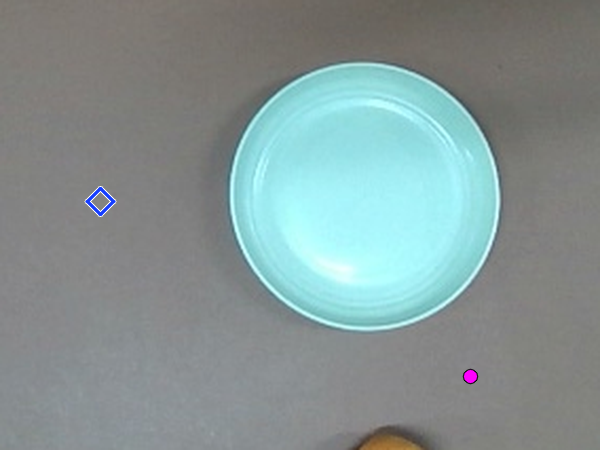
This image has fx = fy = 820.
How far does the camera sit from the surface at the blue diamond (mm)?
623 mm
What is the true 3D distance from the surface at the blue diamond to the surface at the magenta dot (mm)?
306 mm
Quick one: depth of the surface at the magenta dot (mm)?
619 mm
